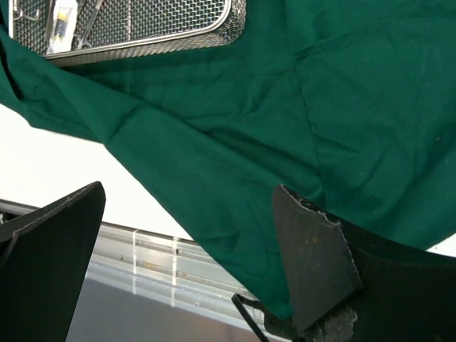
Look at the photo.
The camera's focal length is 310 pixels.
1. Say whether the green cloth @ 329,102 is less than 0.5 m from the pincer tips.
yes
